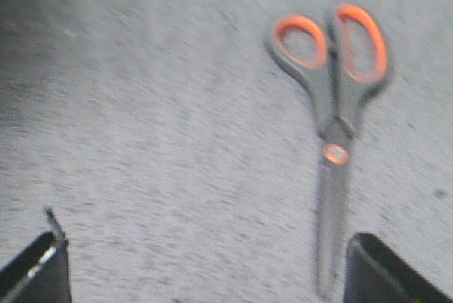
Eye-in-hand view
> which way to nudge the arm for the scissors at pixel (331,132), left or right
Right.
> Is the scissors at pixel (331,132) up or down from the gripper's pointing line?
Down.
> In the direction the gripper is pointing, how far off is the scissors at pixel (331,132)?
20.4 cm.
